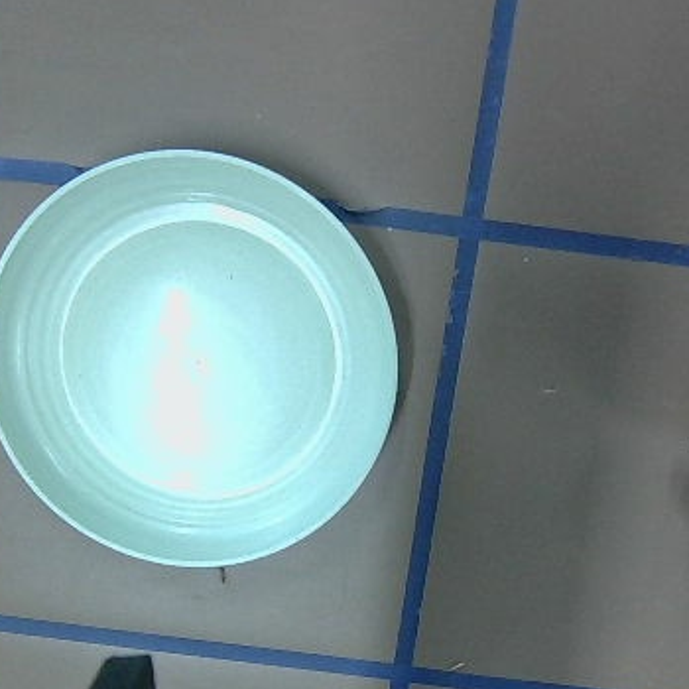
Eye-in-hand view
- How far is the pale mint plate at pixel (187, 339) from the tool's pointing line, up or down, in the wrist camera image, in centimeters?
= 3.1 up
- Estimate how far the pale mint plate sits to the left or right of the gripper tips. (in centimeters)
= 10.3 to the left
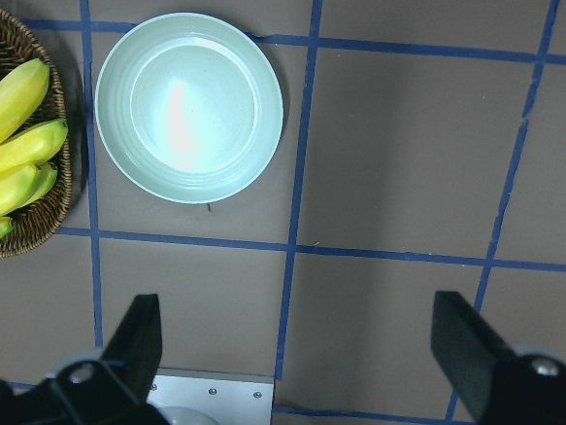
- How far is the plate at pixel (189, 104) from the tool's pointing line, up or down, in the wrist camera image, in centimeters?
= 6.0 up
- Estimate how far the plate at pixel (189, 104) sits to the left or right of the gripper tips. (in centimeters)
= 9.8 to the left
